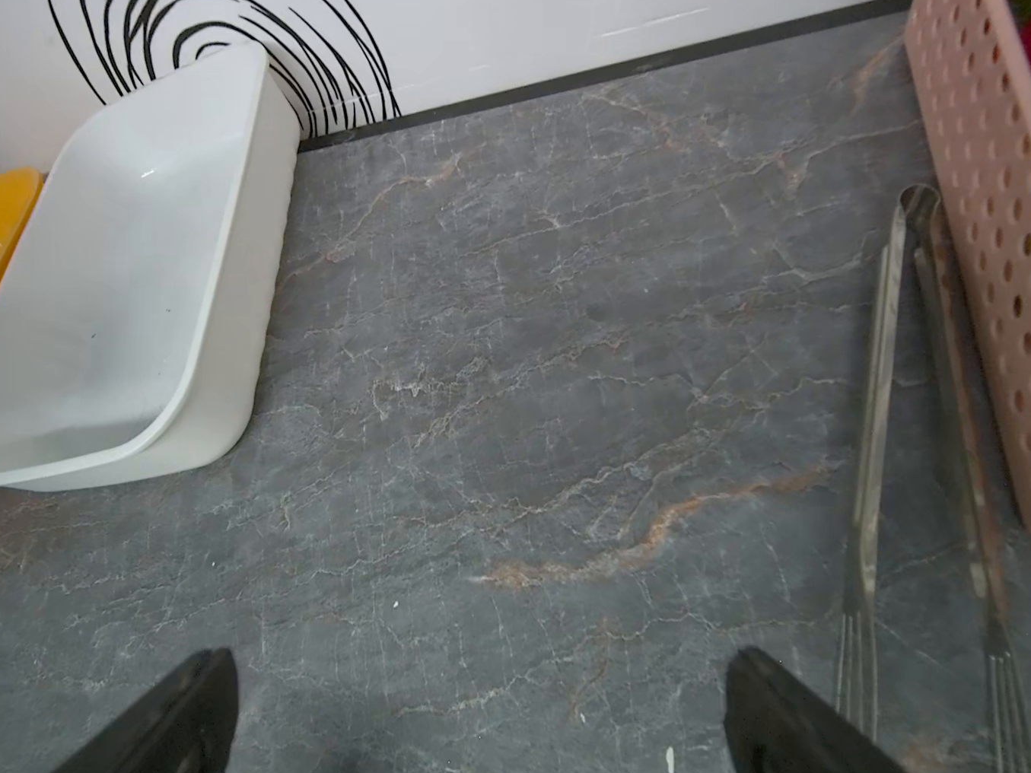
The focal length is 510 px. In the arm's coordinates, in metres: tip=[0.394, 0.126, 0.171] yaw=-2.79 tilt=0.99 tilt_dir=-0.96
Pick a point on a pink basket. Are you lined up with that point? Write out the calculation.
Pink basket: pixel (997, 246)
Where the gripper would land if it went straight down: (611, 671)
Error right in the picture ~ 0.173 m
Error up in the picture ~ 0.142 m
Picture right, in the arm's axes = (cos(yaw), sin(yaw)) = (cos(-2.79), sin(-2.79)) = (-0.939, -0.344)
Picture up, in the arm's axes = (-sin(yaw), cos(yaw)) = (0.344, -0.939)
Move = error right * picture right + error up * picture up = 0.173 * (-0.939, -0.344) + 0.142 * (0.344, -0.939) = (-0.114, -0.193) m
New position = tip + move = (0.394, 0.126) + (-0.114, -0.193) = (0.280, -0.067) m
Distance to move = sqrt((-0.114)**2 + (-0.193)**2) = 0.224 m
Lined up (within 0.02 m)? 0.224 >= 0.02, so no
